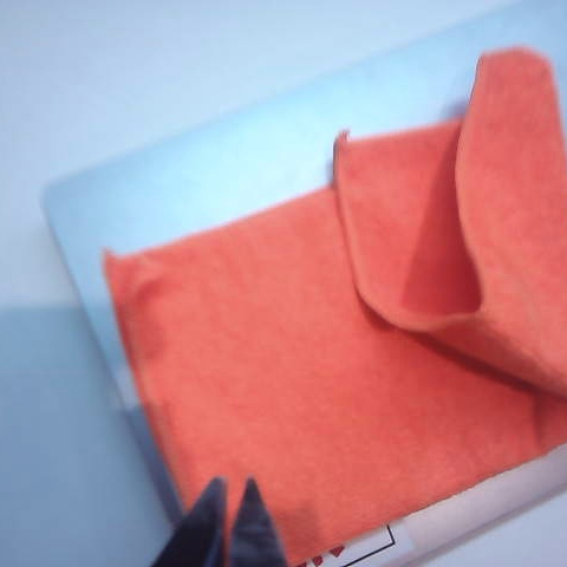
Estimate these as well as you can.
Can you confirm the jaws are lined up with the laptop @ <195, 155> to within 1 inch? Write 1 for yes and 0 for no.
0
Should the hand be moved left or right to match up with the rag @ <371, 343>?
right
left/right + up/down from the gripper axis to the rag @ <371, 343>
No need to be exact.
right: 5 centimetres and down: 7 centimetres
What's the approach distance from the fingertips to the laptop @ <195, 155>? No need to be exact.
20 centimetres
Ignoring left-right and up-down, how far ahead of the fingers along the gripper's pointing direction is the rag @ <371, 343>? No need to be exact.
14 centimetres
